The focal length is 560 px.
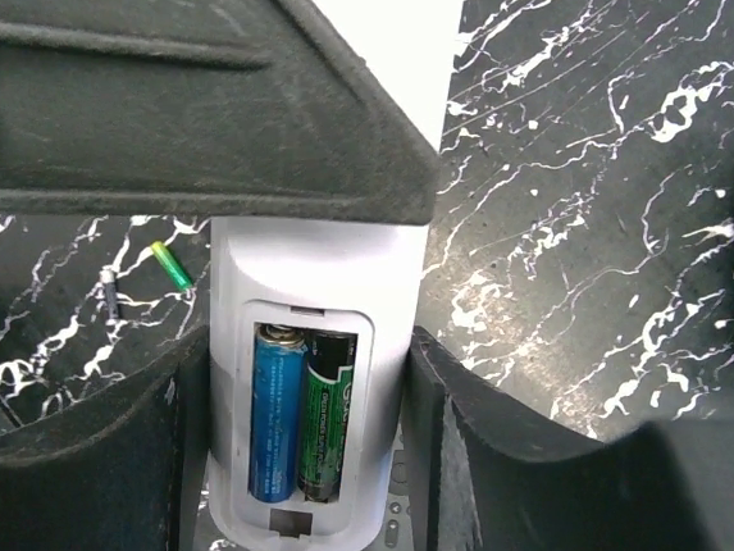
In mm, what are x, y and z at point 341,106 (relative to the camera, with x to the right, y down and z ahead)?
(-4, -26, 84)

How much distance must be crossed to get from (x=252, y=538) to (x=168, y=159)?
95mm

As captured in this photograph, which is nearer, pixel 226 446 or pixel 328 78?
pixel 328 78

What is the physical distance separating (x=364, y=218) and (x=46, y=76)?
5.1 centimetres

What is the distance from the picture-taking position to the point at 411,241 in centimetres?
11.2

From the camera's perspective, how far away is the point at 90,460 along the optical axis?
6.5 centimetres

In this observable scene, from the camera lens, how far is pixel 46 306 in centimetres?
42.5

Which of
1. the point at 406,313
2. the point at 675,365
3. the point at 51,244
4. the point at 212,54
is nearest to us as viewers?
the point at 212,54

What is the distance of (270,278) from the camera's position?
0.111 m

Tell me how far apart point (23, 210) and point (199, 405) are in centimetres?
5.7

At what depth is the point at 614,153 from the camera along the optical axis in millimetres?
401

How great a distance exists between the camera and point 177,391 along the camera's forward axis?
10.1 cm

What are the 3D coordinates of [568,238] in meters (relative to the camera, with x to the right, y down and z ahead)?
(0.142, -0.026, 0.401)

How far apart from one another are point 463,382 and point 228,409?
5.4 centimetres

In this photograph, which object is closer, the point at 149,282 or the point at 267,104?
the point at 267,104

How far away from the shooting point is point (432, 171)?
9.0 cm

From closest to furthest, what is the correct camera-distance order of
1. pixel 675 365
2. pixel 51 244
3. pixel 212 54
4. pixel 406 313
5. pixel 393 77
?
pixel 212 54, pixel 393 77, pixel 406 313, pixel 675 365, pixel 51 244

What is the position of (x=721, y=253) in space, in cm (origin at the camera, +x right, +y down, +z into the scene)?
(24.5, -1.6, 39.5)

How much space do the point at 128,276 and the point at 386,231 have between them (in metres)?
0.364

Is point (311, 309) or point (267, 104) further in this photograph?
point (311, 309)

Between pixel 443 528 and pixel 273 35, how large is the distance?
2.98 inches

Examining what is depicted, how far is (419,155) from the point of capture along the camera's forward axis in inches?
3.47

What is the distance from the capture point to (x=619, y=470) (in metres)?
0.040
